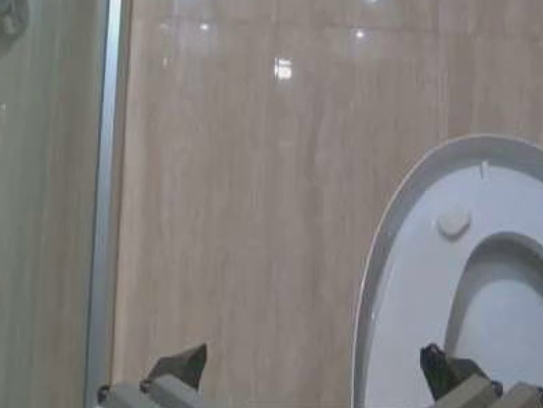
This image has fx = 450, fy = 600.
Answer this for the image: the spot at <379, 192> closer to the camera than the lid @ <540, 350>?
No.

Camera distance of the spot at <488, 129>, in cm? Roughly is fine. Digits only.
81

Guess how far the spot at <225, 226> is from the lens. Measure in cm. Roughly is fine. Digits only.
80

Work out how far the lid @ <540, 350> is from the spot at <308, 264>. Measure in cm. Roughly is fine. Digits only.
37

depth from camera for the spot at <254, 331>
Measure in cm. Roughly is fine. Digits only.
76

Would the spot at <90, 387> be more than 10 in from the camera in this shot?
Yes.

